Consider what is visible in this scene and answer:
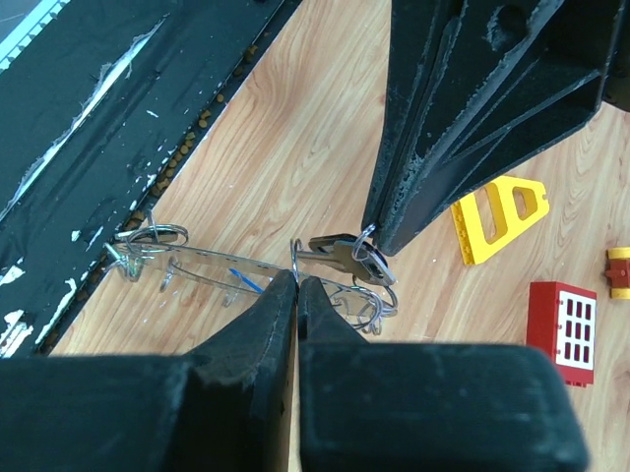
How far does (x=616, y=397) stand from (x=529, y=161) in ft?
0.974

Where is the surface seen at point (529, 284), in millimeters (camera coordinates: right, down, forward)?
(232, 53, 456)

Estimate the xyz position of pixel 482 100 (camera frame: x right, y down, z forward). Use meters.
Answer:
(0.039, -0.032, 0.098)

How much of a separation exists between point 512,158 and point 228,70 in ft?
0.894

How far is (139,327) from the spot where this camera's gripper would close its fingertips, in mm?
195

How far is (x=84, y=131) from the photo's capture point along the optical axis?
0.296m

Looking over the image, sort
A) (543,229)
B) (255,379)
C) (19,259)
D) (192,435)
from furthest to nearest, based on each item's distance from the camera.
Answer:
(543,229) > (19,259) > (255,379) > (192,435)

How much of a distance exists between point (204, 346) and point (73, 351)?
0.796 feet

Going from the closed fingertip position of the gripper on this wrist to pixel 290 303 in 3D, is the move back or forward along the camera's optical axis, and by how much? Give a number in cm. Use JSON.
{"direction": "back", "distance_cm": 3.3}

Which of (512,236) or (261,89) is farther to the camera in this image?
(512,236)

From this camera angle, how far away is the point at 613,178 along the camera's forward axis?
0.538 metres

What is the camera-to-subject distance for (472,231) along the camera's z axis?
1.350ft

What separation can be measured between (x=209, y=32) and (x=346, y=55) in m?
0.127

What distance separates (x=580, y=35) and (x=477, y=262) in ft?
1.080

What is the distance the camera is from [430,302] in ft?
1.314

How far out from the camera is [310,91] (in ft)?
1.228

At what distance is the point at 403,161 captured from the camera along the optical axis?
12.0 cm

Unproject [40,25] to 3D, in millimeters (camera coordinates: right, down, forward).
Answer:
(-191, -147, 291)

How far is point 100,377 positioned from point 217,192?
0.307 m

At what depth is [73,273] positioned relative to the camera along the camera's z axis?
28.5 cm

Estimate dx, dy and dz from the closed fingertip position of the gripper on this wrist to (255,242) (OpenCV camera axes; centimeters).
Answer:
(-4.2, -1.2, 18.9)

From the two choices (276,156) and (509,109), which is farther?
(276,156)

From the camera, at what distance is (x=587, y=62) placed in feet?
0.362

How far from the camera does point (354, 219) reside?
0.378 m

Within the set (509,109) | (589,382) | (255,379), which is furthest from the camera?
(589,382)

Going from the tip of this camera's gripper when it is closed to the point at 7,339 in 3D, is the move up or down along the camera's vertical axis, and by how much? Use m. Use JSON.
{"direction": "down", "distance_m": 0.049}

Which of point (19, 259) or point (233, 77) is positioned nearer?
point (19, 259)
